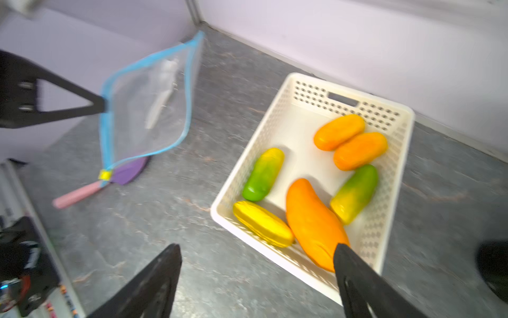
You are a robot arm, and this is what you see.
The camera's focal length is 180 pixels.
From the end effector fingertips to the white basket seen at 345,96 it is 15.0 inches.
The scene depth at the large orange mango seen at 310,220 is 11.7 inches.
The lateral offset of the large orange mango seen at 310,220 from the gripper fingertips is 3.5 inches right.
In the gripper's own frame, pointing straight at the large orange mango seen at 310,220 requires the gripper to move down.
